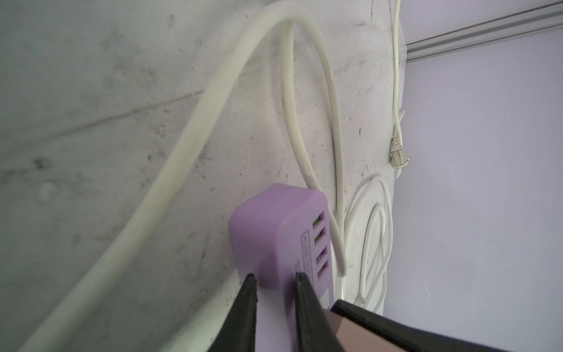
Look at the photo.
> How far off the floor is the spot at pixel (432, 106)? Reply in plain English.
It's 5.4 cm up.
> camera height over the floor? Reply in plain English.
It's 8.0 cm up.
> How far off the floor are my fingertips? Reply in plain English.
The drop is 2.5 cm.
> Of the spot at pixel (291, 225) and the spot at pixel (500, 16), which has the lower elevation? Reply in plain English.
The spot at pixel (291, 225) is lower.
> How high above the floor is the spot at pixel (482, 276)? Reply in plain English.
It's 17.3 cm up.
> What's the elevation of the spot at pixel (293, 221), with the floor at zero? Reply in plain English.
It's 3.0 cm up.
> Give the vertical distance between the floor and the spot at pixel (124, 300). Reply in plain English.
Its height is 0.0 cm.
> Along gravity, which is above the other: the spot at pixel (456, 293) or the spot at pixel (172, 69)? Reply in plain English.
The spot at pixel (456, 293) is higher.
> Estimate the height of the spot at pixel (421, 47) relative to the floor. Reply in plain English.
It's 2.1 cm up.
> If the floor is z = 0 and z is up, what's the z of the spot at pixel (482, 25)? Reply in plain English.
Its height is 12.5 cm.
